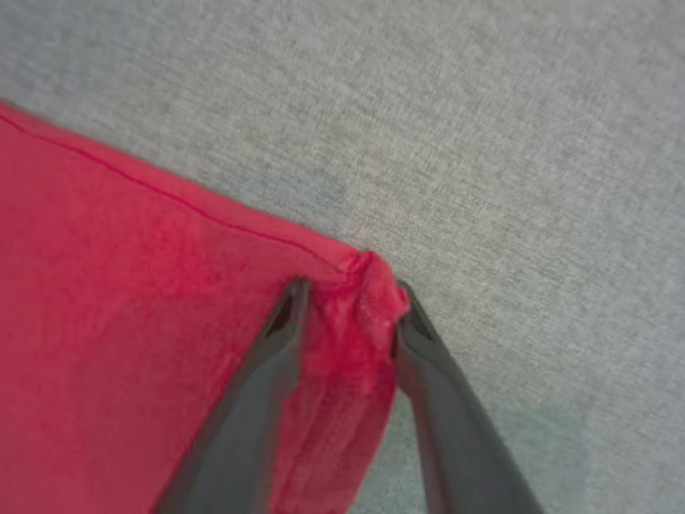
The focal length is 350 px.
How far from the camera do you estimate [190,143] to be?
8.9 centimetres

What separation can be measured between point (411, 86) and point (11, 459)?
15.8 cm

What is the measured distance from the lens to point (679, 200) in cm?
10.5

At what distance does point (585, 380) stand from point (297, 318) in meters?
0.090

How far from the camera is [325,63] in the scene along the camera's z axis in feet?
0.297

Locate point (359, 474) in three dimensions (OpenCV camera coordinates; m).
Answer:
(0.005, 0.066, 0.106)

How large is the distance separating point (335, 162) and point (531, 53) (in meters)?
0.063

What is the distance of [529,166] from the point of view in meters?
0.099

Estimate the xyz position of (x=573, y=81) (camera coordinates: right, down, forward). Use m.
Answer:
(0.065, -0.050, 0.099)

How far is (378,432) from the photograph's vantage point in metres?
0.107

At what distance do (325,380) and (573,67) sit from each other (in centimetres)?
11.5

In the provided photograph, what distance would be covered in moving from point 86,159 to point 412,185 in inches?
3.36

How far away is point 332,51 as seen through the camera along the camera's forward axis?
3.57 inches

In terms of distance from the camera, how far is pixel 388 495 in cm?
10.5

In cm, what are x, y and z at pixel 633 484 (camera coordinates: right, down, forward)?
(9.6, 7.5, 11.3)

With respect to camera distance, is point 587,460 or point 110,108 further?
point 587,460

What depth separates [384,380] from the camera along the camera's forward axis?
0.105m

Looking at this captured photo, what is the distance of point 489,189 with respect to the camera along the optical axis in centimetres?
9.8

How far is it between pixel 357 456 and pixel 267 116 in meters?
0.102

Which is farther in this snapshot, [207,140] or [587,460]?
[587,460]
